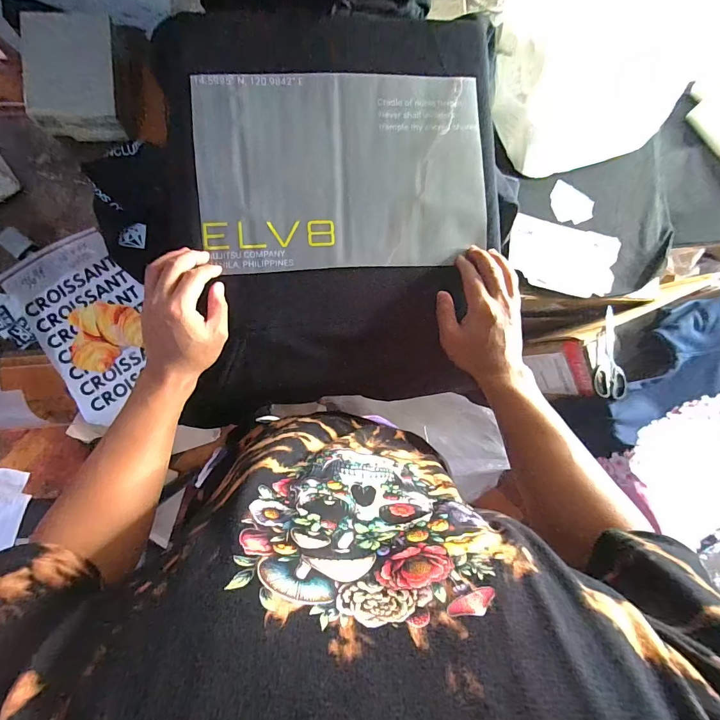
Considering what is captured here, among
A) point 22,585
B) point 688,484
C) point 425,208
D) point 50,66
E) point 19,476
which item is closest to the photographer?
point 22,585

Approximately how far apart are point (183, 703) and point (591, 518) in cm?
34.3

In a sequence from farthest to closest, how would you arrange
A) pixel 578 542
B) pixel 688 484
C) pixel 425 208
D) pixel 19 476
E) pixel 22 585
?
pixel 688 484 > pixel 19 476 > pixel 425 208 > pixel 578 542 > pixel 22 585

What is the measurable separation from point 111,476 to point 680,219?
132.9 centimetres

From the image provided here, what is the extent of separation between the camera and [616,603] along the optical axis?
0.660 feet

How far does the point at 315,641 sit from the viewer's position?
0.161 m

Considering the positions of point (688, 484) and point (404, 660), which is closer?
point (404, 660)

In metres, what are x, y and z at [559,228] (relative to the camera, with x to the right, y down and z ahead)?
(0.403, -0.268, 0.794)

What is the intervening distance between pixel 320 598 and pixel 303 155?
0.459 metres

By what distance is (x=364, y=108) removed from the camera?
1.527 ft

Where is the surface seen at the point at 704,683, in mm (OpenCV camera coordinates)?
(146, 138, 166)

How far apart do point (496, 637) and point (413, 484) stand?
14.7cm

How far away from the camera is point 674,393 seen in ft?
2.612

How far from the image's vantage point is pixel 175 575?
0.192 metres

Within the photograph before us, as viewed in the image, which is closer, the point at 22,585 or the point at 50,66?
the point at 22,585

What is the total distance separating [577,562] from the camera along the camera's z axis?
341 mm

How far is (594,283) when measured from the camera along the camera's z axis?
2.561 feet

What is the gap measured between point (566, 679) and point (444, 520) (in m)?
0.103

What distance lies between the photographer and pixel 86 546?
0.983 feet

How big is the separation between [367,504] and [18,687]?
0.196 m

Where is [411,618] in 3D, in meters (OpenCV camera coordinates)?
(0.023, 0.122, 0.175)

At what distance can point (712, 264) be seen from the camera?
1.243 metres

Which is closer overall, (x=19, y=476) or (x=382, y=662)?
(x=382, y=662)
